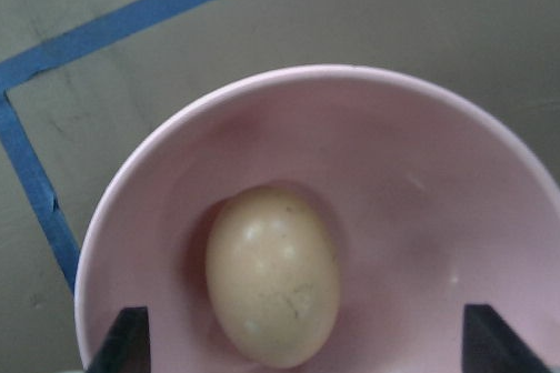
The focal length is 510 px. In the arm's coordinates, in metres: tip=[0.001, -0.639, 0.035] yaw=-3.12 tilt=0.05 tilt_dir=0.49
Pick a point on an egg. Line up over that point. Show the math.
Egg: at (271, 275)
Going straight down, the gripper lands at: (302, 318)
Offset right in the image ≈ -0.010 m
Offset up in the image ≈ 0.014 m
Image right, in the arm's axes = (cos(yaw), sin(yaw)) = (cos(-3.12), sin(-3.12)) = (-1.000, -0.022)
Image up, in the arm's axes = (-sin(yaw), cos(yaw)) = (0.022, -1.000)
Move = offset right * image right + offset up * image up = -0.010 * (-1.000, -0.022) + 0.014 * (0.022, -1.000) = (0.010, -0.014) m
New position = tip + move = (0.001, -0.639) + (0.010, -0.014) = (0.011, -0.653) m
Distance to move = sqrt(0.010^2 + (-0.014)^2) = 0.017 m
Lined up already (within 0.02 m)? 0.017 < 0.02, so yes
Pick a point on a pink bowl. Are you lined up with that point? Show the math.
Pink bowl: at (438, 198)
Going straight down, the gripper lands at: (302, 318)
Offset right in the image ≈ 0.043 m
Offset up in the image ≈ 0.036 m
Image right, in the arm's axes = (cos(yaw), sin(yaw)) = (cos(-3.12), sin(-3.12)) = (-1.000, -0.022)
Image up, in the arm's axes = (-sin(yaw), cos(yaw)) = (0.022, -1.000)
Move = offset right * image right + offset up * image up = 0.043 * (-1.000, -0.022) + 0.036 * (0.022, -1.000) = (-0.042, -0.037) m
New position = tip + move = (0.001, -0.639) + (-0.042, -0.037) = (-0.041, -0.676) m
Distance to move = sqrt((-0.042)^2 + (-0.037)^2) = 0.056 m
Lined up (within 0.02 m)? 0.056 >= 0.02, so no
